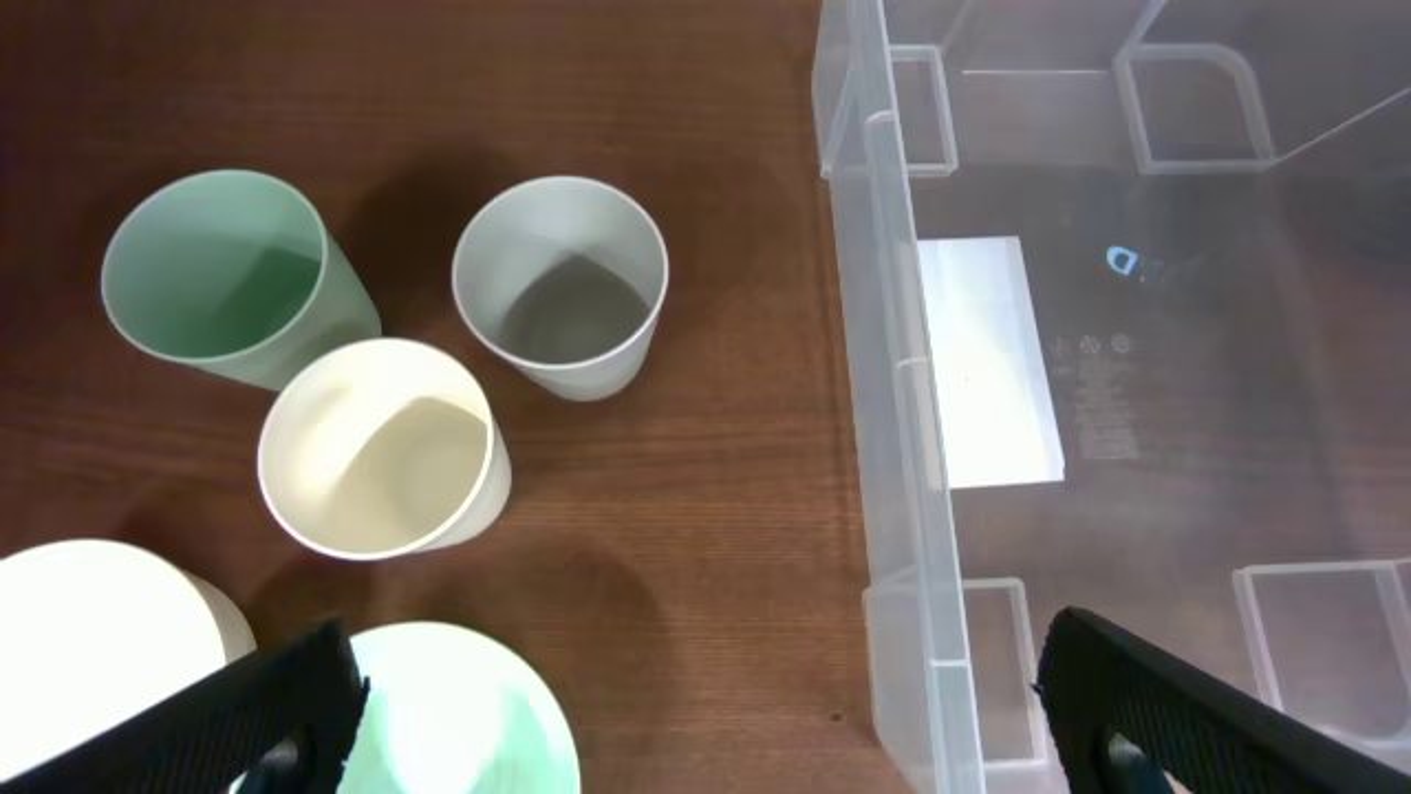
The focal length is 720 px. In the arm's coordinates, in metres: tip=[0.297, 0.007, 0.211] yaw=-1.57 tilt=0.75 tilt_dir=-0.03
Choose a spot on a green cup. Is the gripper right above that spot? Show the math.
Green cup: at (237, 298)
Where the gripper would land: (688, 625)
Error right in the picture ≈ -0.199 m
Error up in the picture ≈ 0.133 m
Picture right, in the arm's axes = (cos(yaw), sin(yaw)) = (cos(-1.57), sin(-1.57)) = (0.001, -1.000)
Picture up, in the arm's axes = (-sin(yaw), cos(yaw)) = (1.000, 0.001)
Move = error right · picture right + error up · picture up = -0.199 · (0.001, -1.000) + 0.133 · (1.000, 0.001) = (0.133, 0.199) m
New position = tip + move = (0.297, 0.007) + (0.133, 0.199) = (0.430, 0.206) m
Distance to move = √(0.133² + 0.199²) = 0.239 m
Lined up (within 0.02 m)? 0.239 ≥ 0.02, so no
